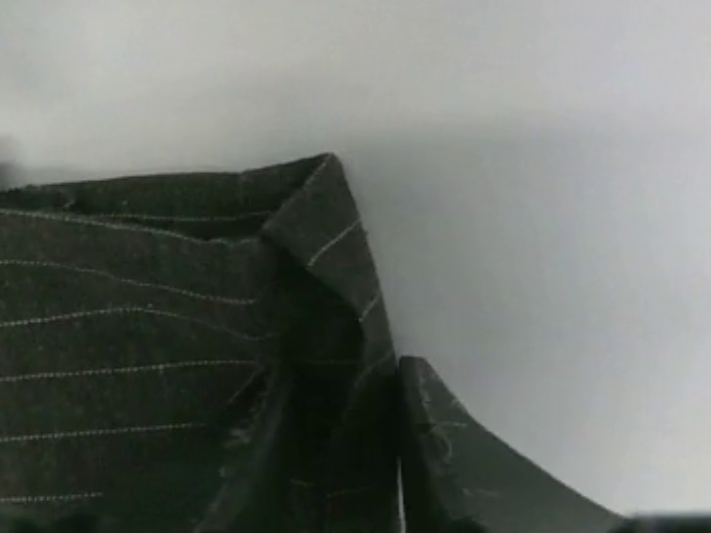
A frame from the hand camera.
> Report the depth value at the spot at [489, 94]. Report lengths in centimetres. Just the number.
13.3
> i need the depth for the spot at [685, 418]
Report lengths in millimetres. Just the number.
139
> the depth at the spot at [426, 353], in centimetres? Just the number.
14.8
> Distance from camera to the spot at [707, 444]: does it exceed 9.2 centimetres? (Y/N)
Y
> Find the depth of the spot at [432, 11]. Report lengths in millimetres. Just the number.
132
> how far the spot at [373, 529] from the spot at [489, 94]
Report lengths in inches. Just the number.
3.5
